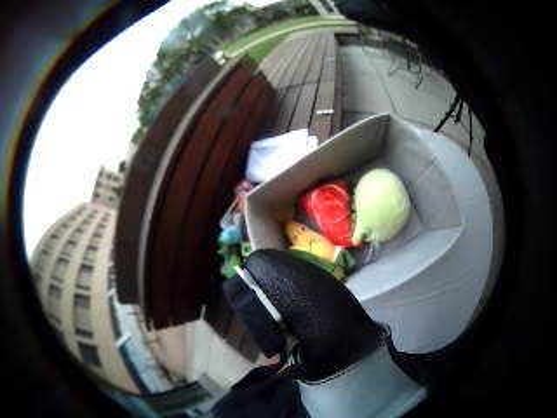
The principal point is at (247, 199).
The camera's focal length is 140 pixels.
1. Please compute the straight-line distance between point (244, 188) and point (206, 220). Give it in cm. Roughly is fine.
35
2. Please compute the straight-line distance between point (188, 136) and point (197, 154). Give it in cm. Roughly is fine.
13
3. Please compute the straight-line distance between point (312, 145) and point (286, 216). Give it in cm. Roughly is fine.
58
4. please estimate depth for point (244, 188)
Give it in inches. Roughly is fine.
34
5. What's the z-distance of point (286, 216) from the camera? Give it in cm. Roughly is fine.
37
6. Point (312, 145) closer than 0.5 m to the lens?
no
